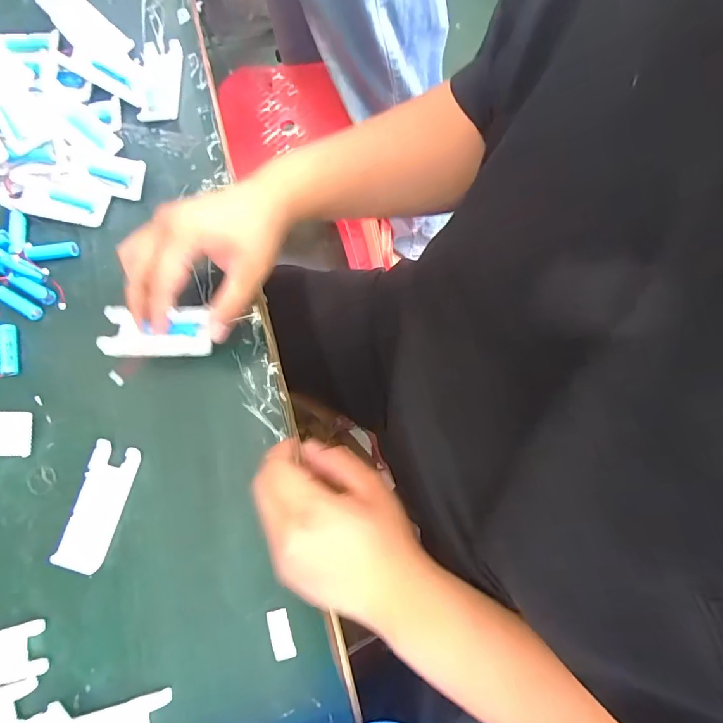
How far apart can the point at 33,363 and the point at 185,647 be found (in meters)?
0.295

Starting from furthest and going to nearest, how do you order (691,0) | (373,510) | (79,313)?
(79,313)
(373,510)
(691,0)

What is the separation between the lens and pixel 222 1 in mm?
1184

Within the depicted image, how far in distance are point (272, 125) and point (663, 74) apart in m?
0.787

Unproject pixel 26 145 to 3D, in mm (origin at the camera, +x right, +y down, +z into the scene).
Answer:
(-334, -215, 428)

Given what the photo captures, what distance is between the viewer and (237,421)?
0.398 m

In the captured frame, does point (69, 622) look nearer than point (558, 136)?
No

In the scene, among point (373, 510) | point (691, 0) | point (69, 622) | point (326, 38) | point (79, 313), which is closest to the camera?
point (691, 0)

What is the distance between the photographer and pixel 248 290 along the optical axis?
1.170ft

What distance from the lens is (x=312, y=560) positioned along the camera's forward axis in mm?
278

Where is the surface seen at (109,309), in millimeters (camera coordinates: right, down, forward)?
(-227, -47, 387)

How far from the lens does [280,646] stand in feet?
1.112

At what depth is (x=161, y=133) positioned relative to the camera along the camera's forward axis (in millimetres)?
474

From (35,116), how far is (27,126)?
0.022 m

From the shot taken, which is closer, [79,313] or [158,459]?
[158,459]

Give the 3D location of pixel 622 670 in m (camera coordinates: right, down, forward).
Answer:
(0.137, 0.162, 0.225)

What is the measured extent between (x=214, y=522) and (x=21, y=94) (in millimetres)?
499

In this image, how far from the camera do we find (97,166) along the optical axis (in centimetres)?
44.5

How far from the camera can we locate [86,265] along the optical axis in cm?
44.2

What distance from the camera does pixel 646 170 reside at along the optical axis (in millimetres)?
190

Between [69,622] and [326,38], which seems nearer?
[69,622]

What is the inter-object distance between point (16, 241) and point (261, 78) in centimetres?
60.5

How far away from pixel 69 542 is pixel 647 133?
1.575ft
